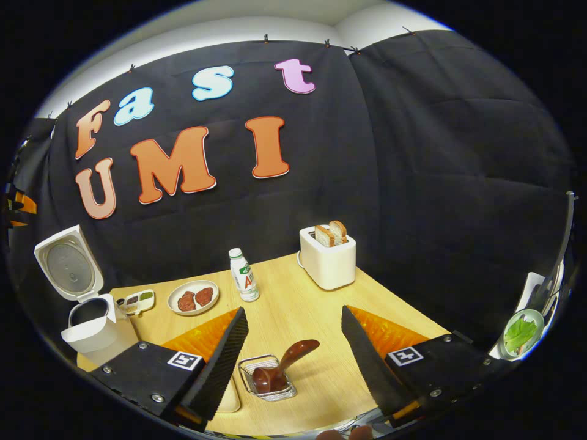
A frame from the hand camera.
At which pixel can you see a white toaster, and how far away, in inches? (328,260), 21.1 inches
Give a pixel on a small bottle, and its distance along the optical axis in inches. (243,275), 21.6 inches
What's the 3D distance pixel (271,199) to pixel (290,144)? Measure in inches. 11.7 inches
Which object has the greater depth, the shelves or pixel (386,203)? Shelves not found
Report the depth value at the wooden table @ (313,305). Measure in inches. 20.3 inches
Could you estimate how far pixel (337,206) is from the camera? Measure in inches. 37.8 inches
